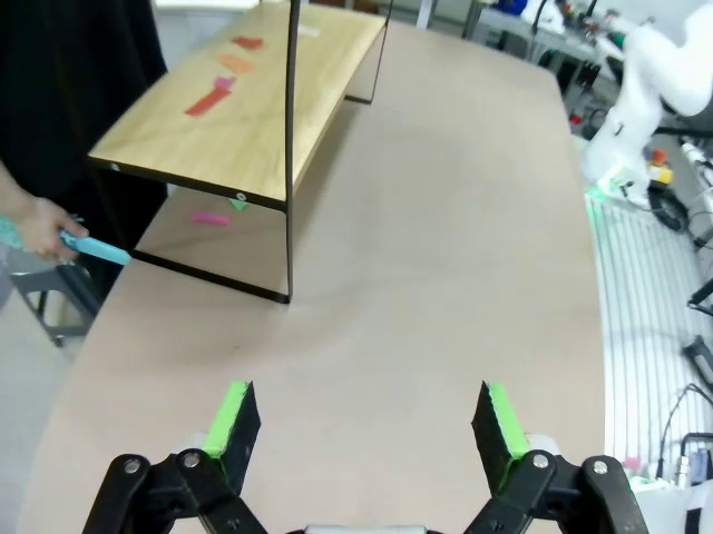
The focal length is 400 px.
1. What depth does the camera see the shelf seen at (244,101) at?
355 mm.
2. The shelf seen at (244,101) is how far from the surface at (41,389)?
1350 mm.
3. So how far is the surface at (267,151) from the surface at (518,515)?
311 mm.
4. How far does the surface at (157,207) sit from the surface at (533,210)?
717 mm.
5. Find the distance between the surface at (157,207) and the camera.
770 mm.
